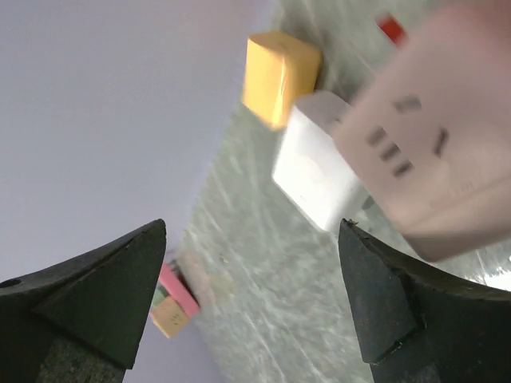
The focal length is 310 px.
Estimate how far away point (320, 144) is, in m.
0.153
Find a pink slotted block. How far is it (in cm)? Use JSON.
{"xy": [415, 176], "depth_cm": 9.6}
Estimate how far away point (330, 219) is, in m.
0.170
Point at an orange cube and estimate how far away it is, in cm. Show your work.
Position in the image: (279, 76)
Edge pixels: (245, 73), (314, 90)
Size in the image = sqrt((314 - 245)^2 + (90 - 73)^2) = 71 px
True size ≈ 4.1 cm
Depth = focal length * true size / size in the image = 310 * 4.1 / 71 = 17.9 cm
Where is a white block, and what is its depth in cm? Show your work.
Position in the image: (319, 179)
Edge pixels: (301, 97), (330, 231)
Size in the image = sqrt((330 - 301)^2 + (231 - 97)^2) = 137 px
True size ≈ 7.4 cm
Depth = focal length * true size / size in the image = 310 * 7.4 / 137 = 16.7 cm
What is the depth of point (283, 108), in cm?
17.5
